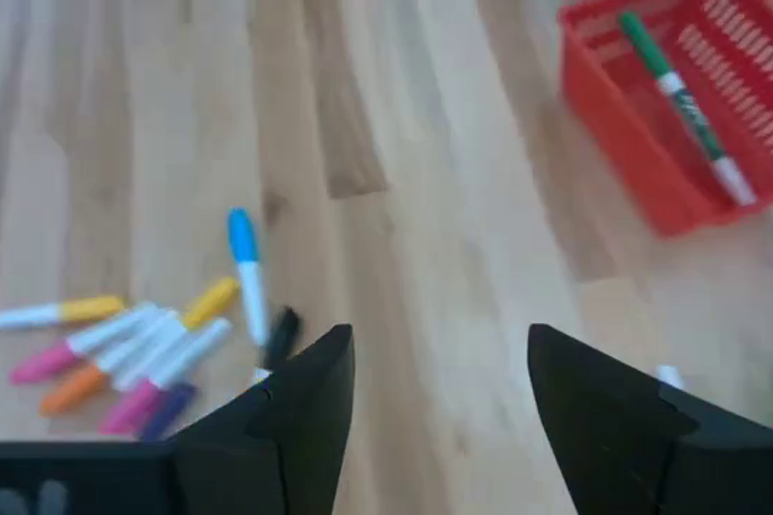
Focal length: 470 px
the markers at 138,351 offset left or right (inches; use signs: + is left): 6.3
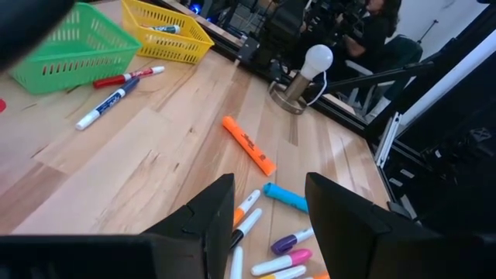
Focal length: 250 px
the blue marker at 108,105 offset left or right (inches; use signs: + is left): 7.5
